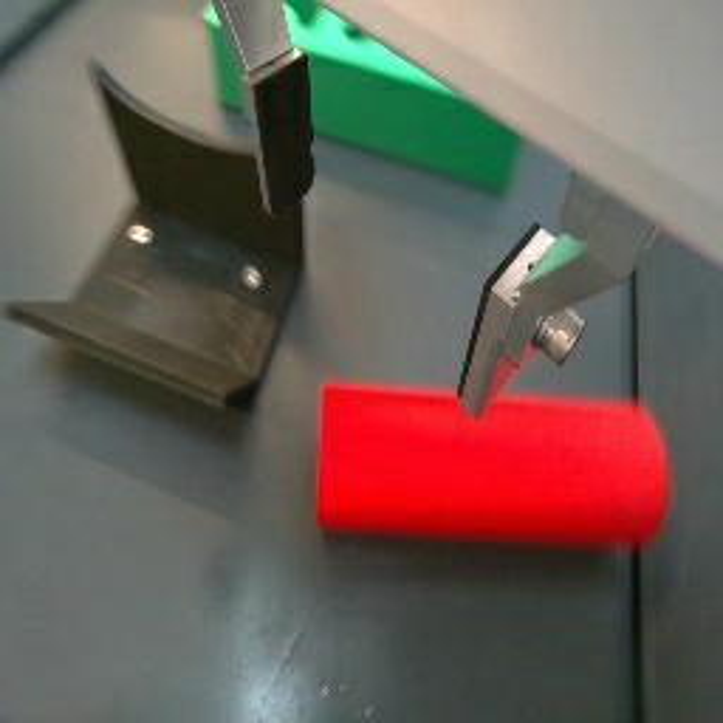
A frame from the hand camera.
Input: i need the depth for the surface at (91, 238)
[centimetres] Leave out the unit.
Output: 28.4
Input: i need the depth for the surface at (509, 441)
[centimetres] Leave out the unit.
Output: 18.8
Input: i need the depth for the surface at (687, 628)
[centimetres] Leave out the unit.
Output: 18.7
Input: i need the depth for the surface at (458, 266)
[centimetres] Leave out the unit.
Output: 29.1
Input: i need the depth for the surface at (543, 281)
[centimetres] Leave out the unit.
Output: 10.4
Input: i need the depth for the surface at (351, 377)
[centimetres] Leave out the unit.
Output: 25.3
